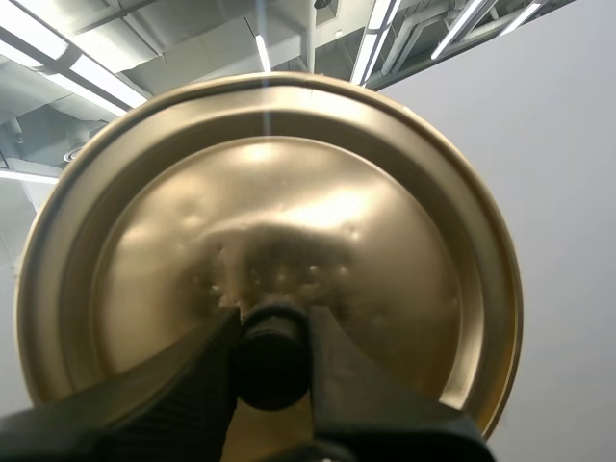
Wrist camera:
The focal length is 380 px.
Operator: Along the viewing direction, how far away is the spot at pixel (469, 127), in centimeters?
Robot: It's roughly 57.2 centimeters from the lens.
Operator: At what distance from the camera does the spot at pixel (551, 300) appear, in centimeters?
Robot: The camera is 51.5 centimeters from the spot at pixel (551, 300).
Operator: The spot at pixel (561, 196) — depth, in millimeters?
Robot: Around 531 millimeters.
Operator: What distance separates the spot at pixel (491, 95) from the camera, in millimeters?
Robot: Its depth is about 573 millimeters.
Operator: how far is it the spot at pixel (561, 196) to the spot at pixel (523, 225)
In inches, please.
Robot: My estimate is 2.7 inches.
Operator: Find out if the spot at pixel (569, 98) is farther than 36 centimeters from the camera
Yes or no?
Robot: yes
